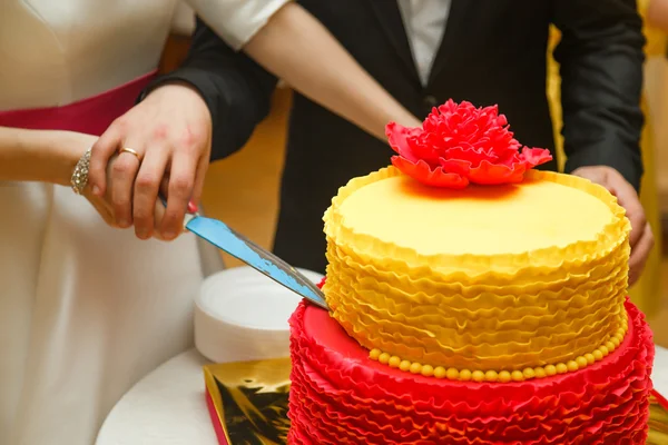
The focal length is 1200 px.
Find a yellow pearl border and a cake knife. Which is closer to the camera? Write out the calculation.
Yellow pearl border: at (504, 374), depth ≈ 101.2 cm
Cake knife: at (252, 254), depth ≈ 119.7 cm
Depths: 101.2 < 119.7
Closer to the camera: yellow pearl border
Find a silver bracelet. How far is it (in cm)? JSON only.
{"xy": [81, 172], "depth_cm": 125.9}
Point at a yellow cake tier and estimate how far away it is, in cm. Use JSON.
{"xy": [477, 269], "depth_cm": 99.4}
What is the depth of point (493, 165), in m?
1.11
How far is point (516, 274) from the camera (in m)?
0.99
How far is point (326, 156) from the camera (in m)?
1.88
